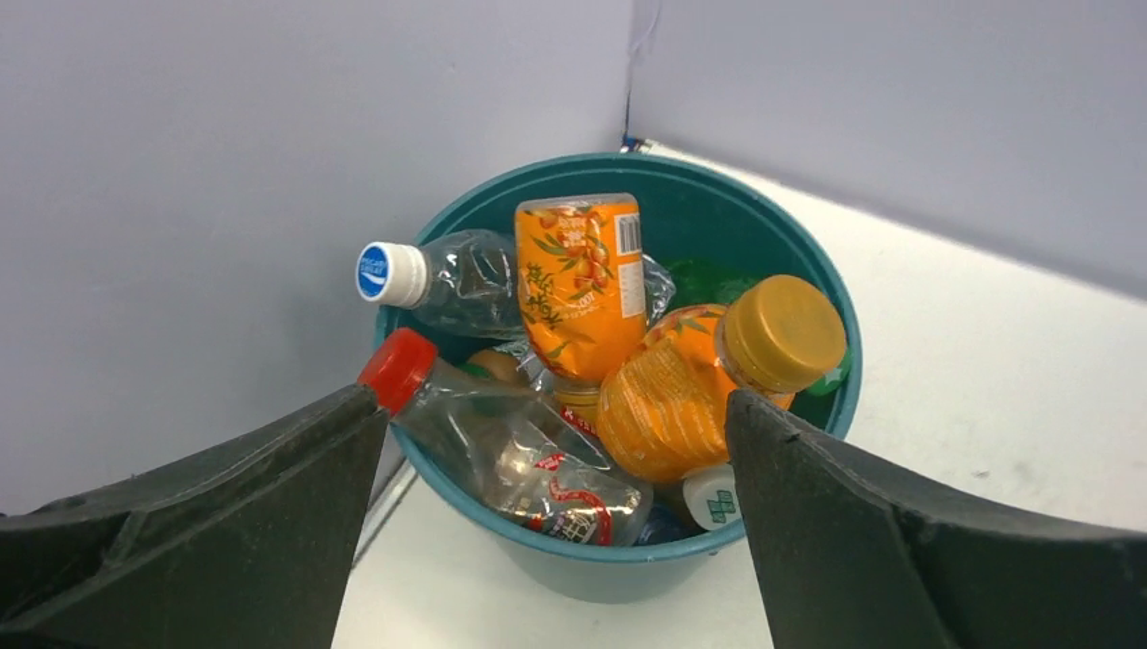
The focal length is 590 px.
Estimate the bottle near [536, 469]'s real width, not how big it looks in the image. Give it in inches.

Roughly 2.2 in

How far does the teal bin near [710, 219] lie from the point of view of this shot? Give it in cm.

Roughly 36.6 cm

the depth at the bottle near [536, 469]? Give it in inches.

Roughly 10.6 in

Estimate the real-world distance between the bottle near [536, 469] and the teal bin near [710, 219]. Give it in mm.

Roughly 195 mm

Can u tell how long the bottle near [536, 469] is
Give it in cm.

Roughly 14.7 cm

